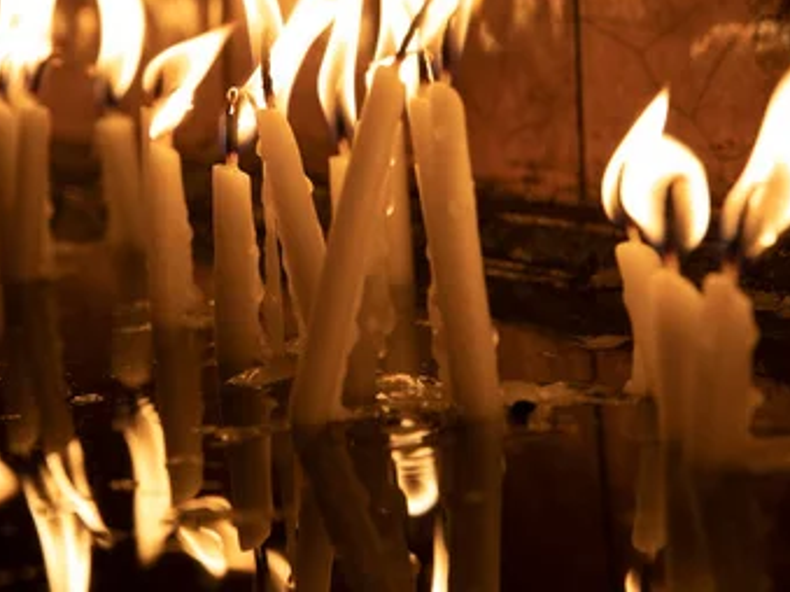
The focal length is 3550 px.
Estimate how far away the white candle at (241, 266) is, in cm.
94.4
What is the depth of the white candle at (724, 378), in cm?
80.6
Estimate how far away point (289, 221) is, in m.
0.910
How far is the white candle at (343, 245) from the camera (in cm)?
85.7
